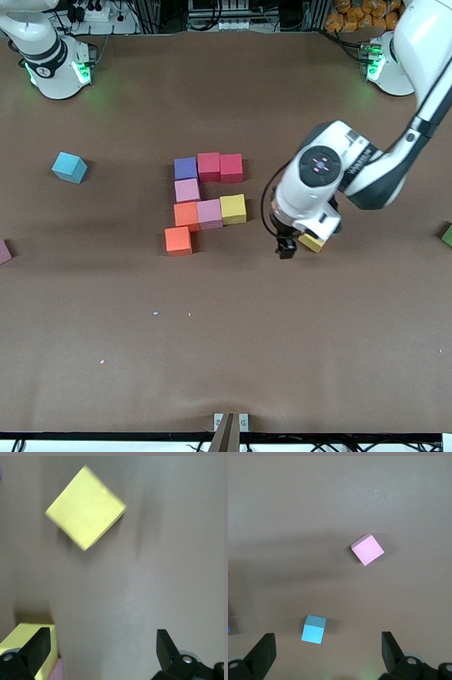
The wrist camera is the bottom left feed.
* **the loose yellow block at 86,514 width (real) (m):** 0.07
